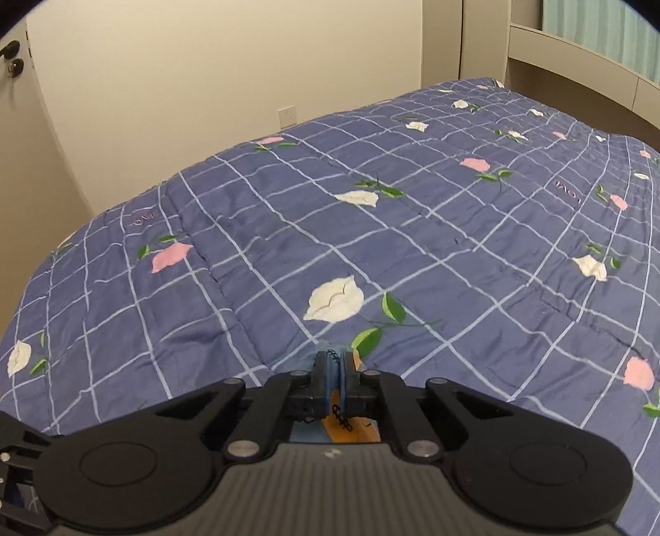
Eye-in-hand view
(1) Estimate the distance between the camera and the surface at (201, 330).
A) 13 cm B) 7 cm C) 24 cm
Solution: C
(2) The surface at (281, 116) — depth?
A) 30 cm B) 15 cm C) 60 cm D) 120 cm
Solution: D
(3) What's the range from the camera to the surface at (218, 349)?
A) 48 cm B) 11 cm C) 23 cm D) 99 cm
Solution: C
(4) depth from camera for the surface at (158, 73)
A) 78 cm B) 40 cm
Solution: A
